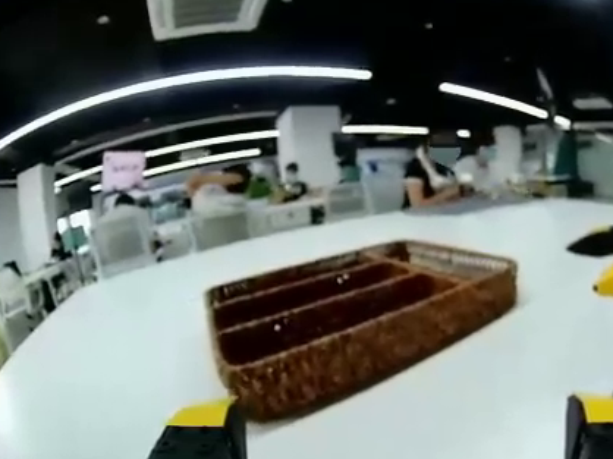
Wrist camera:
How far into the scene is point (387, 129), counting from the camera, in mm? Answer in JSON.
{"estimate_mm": 4235}

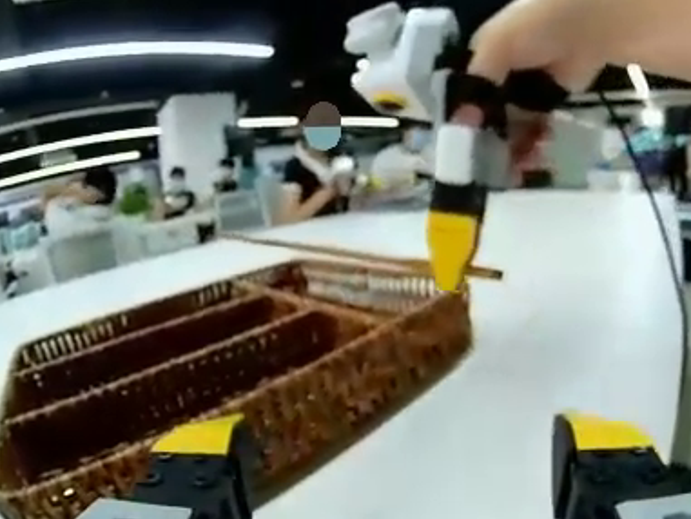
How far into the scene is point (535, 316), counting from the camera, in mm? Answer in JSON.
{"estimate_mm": 321}

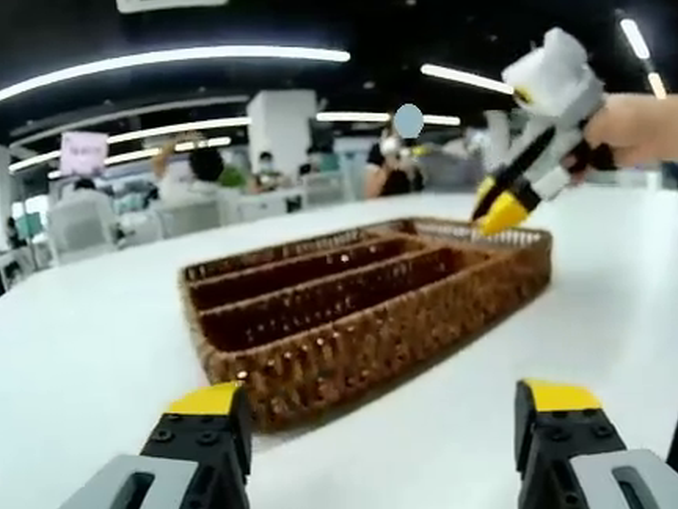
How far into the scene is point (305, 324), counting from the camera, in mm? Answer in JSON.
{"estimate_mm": 261}

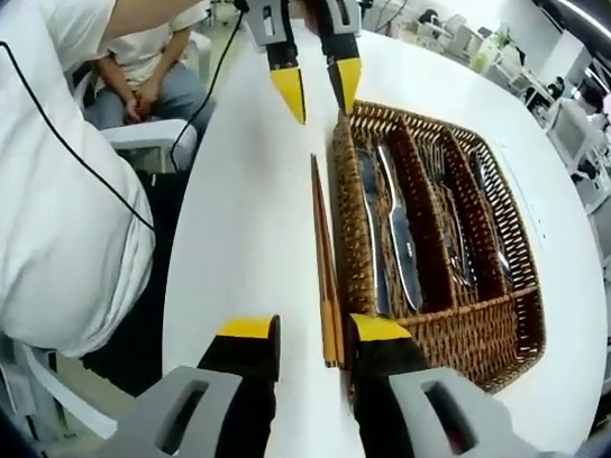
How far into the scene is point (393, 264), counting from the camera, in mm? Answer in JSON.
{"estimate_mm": 224}

